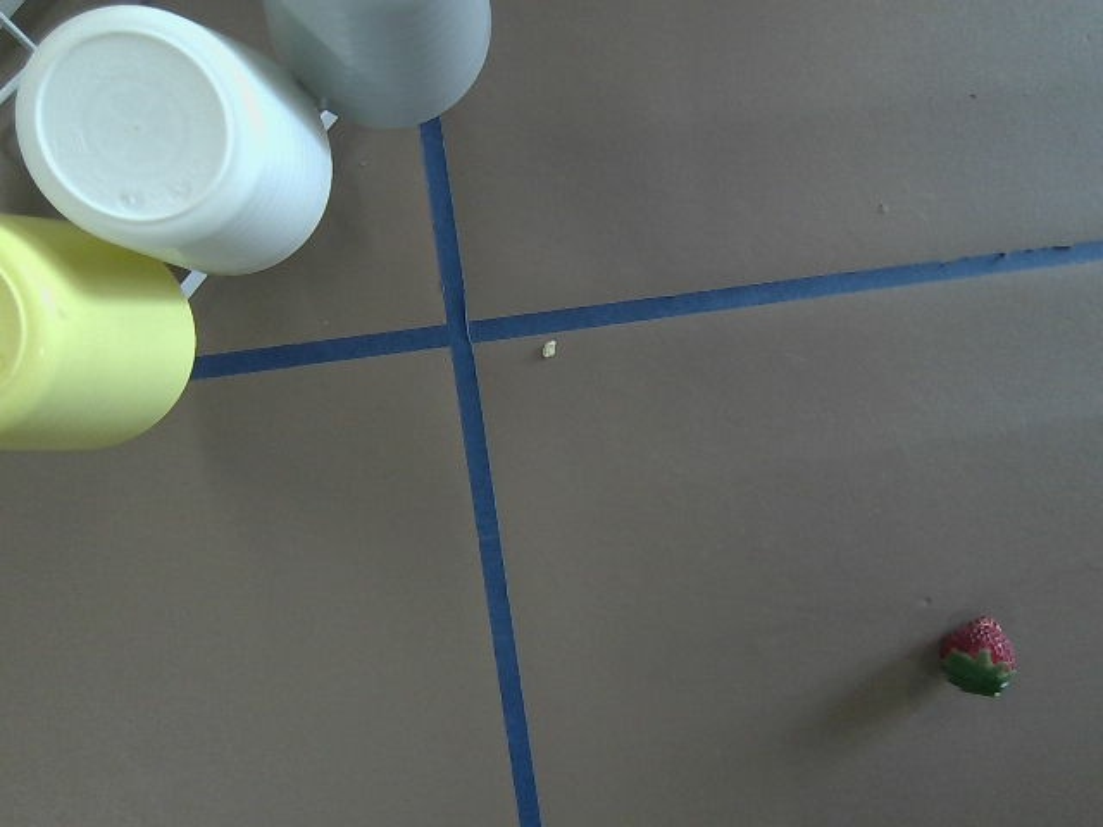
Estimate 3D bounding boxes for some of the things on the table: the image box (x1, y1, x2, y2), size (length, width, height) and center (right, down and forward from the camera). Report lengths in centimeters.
1. red toy strawberry: [939, 617, 1017, 698], [3.6, 2.4, 3.0], [20.0, 11.3, 37.6] cm

